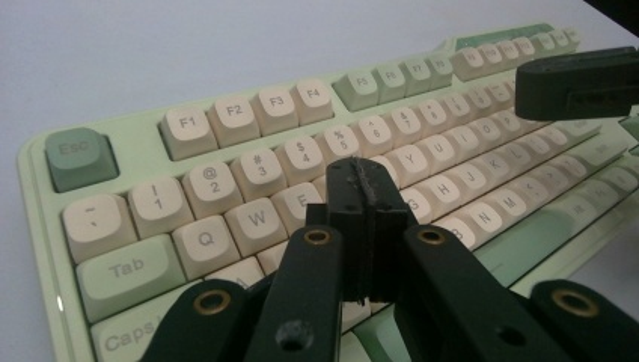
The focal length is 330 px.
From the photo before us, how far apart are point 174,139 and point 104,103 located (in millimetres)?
79

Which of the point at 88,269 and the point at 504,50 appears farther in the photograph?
the point at 504,50

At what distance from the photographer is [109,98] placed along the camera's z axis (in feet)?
0.563

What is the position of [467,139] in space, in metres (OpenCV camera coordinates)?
(0.075, -0.021, 0.165)

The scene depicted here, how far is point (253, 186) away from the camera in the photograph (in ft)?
0.399

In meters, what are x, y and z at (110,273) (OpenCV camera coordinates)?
(-0.061, 0.027, 0.095)

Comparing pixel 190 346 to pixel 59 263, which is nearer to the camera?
pixel 190 346

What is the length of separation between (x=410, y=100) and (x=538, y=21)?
0.950 feet

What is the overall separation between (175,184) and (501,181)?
0.147 metres

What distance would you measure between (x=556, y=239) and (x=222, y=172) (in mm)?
149

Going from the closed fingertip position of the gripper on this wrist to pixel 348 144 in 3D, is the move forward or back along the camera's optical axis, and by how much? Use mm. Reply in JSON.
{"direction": "forward", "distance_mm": 30}

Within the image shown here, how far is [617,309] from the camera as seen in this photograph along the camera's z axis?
0.179 feet

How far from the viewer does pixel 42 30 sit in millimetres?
187

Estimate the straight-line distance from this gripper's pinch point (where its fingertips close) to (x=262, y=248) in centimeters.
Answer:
3.7

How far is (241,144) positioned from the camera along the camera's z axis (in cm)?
13.6

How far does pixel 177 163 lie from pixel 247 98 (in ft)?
0.132

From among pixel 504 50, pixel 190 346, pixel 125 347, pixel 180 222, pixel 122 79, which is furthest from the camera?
pixel 504 50

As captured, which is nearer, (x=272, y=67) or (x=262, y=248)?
(x=262, y=248)

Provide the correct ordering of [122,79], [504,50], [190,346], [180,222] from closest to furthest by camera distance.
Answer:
[190,346] < [180,222] < [122,79] < [504,50]

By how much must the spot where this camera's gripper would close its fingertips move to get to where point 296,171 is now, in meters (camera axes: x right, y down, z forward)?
(-0.019, -0.006, 0.018)

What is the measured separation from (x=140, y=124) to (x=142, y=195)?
3.7 centimetres

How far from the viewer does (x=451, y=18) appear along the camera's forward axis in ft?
1.015

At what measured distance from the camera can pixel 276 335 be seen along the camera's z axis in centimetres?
4.9

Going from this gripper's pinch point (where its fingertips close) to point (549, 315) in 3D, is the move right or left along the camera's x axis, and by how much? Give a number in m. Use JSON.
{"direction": "right", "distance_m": 0.028}

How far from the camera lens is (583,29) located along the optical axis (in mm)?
369

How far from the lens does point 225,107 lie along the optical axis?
0.132 meters

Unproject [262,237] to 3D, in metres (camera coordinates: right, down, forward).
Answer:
(-0.020, 0.020, 0.114)
